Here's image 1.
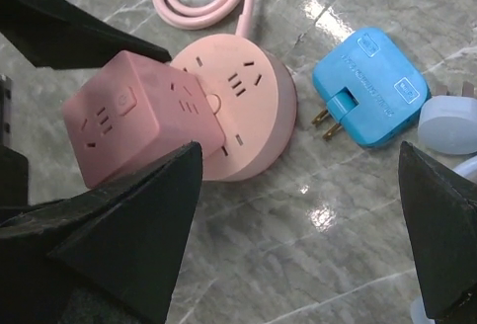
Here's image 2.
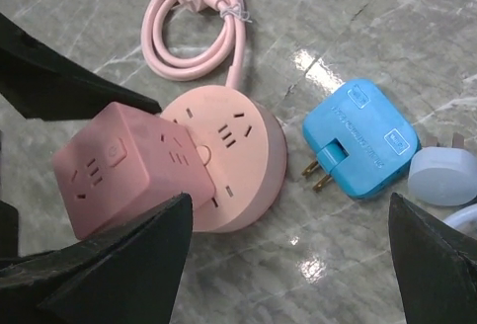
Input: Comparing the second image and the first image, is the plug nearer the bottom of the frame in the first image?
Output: no
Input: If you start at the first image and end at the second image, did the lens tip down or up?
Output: up
